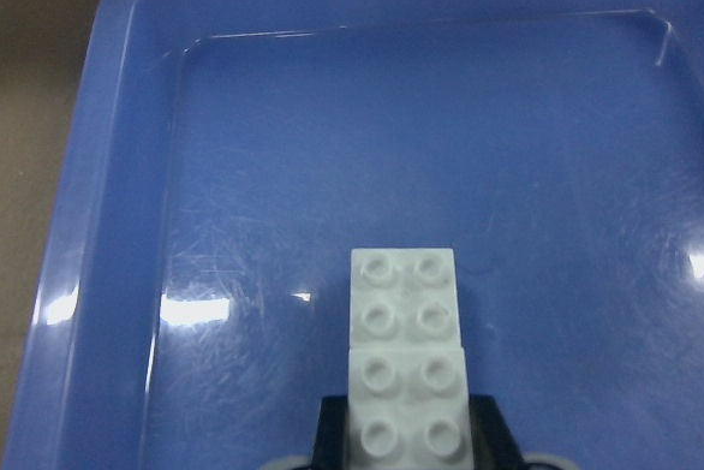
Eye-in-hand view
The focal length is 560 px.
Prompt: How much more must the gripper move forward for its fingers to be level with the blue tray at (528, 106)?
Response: 8.0 cm.

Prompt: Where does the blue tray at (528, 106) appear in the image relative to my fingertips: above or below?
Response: Above.

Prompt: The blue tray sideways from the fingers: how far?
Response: Right: 5.4 cm.

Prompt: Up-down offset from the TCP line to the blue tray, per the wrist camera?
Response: Up: 10.0 cm.

